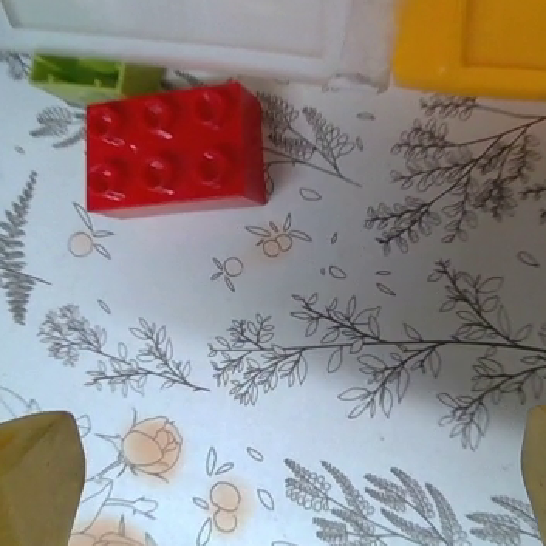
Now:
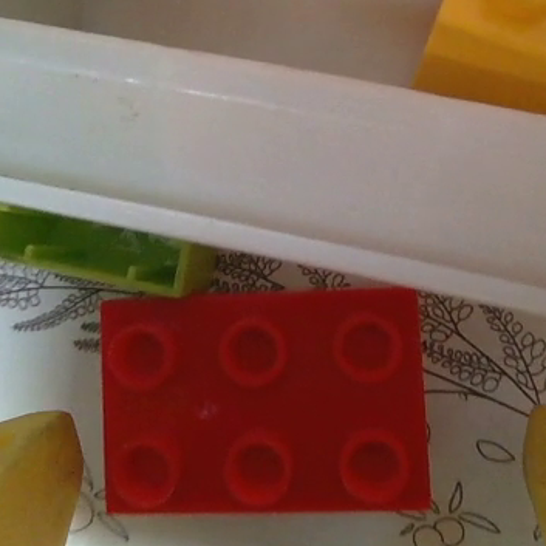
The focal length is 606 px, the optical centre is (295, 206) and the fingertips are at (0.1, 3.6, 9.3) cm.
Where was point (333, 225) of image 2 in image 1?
[177, 33]
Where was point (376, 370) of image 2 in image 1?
[212, 119]
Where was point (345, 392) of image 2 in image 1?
[199, 134]
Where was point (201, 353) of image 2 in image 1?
[130, 121]
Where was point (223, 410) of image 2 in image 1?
[138, 148]
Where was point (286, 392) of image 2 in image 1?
[169, 136]
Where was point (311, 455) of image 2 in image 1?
[181, 168]
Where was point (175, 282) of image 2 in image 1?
[117, 84]
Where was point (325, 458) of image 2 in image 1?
[188, 169]
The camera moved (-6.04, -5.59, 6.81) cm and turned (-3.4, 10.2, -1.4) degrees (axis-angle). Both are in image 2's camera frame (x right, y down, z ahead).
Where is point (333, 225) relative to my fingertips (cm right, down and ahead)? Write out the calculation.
In image 1: (177, 33)
Lens distortion: small
Corrected for the turn = (177, 33) rotated by (3.4, -10.2, 1.4) degrees = (61, -22)
Parallax in x = 61 - 333 = -272 px
Pixels from centre = 61 - 295 = -234 px
Depth = (focal length * move right - pixels from centre * move ahead) / parallax = (606 * (-6.04) - (-234) * 6.81) / (-272) = (-3660.24 - (-1593.54)) / (-272) = -2066.7 / (-272) = 7.6 cm
Right of the camera = (x - centre x) * depth / focal length = (333 - 295) * 7.6 / 606 = 0.5 cm
Down from the camera = (y - centre y) * depth / focal length = (225 - 206) * 7.6 / 606 = 0.2 cm
From the fingertips = (right, down, depth) - fingertips = (0.5, 0.2, 7.6) - (0.1, 3.6, 9.3) = (0.4, -3.4, -1.7) cm
Between the fingers? no
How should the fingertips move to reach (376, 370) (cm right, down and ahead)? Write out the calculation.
In image 1: (212, 119)
Lens distortion: small
Corrected for the turn = (212, 119) rotated by (3.4, -10.2, 1.4) degrees = (99, 74)
Parallax in y = 74 - 370 = -296 px
Pixels from centre = 74 - 206 = -132 px
Depth = (focal length * move down - pixels from centre * move ahead) / parallax = (606 * (-5.59) - (-132) * 6.81) / (-296) = (-3387.54 - (-898.92)) / (-296) = -2488.62 / (-296) = 8.4 cm
Right of the camera = (x - centre x) * depth / focal length = (376 - 295) * 8.4 / 606 = 1.1 cm
Down from the camera = (y - centre y) * depth / focal length = (370 - 206) * 8.4 / 606 = 2.3 cm
From the fingertips = (right, down, depth) - fingertips = (1.1, 2.3, 8.4) - (0.1, 3.6, 9.3) = (1.0, -1.3, -0.9) cm
Between the fingers? maybe
